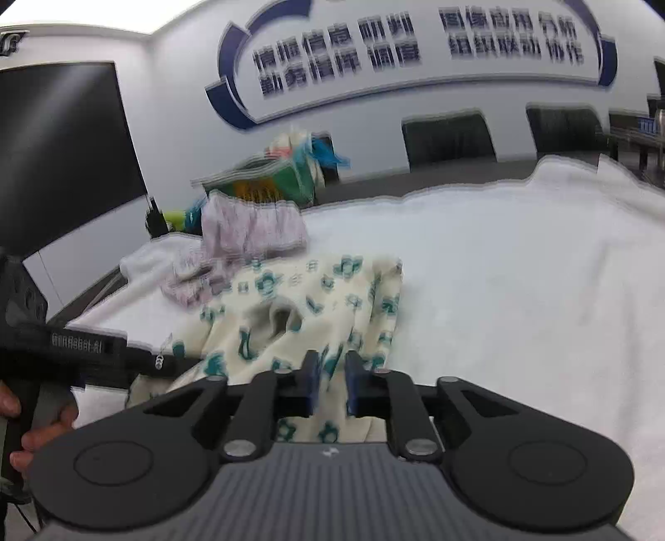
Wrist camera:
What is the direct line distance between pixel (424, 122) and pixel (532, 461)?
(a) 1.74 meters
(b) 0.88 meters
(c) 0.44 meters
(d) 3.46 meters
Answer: a
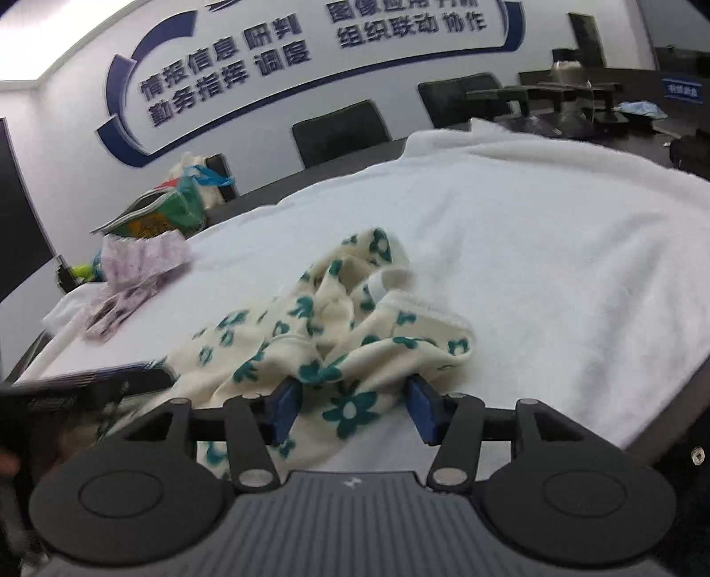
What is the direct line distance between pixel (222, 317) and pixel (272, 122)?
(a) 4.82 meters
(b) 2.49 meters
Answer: b
